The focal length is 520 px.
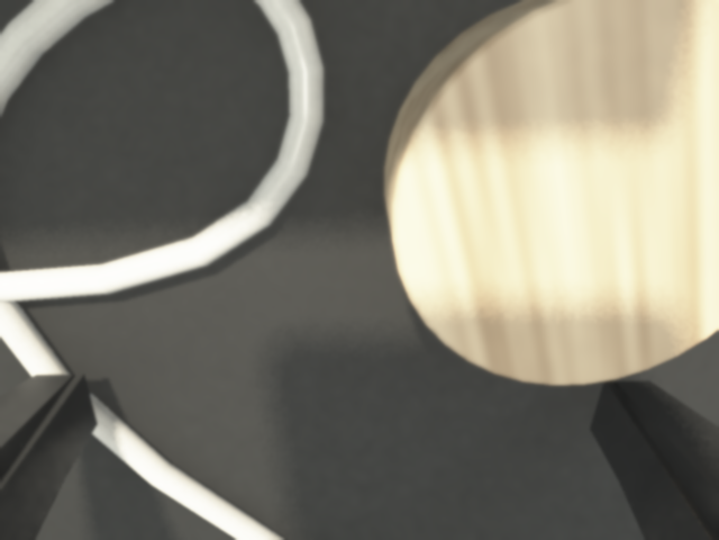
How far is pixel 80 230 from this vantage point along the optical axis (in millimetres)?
88

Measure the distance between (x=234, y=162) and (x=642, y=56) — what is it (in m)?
0.058

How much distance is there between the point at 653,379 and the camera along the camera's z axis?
0.337ft

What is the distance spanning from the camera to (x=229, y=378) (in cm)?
10.2

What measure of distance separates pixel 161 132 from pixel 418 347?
2.28 inches

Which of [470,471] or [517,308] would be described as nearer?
[517,308]

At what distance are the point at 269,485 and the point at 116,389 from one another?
3.8 cm

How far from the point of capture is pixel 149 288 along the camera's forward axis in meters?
0.093

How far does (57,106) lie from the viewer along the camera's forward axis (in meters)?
0.080

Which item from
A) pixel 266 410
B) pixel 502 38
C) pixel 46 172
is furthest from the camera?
pixel 266 410

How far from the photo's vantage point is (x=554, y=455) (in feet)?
0.364

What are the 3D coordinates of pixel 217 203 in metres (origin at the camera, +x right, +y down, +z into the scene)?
(-0.023, -0.011, 0.087)

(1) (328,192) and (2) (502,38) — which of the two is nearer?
(2) (502,38)

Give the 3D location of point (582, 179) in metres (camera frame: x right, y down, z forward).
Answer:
(0.028, -0.011, 0.065)

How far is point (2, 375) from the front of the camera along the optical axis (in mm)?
101

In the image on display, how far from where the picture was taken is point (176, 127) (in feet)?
0.267
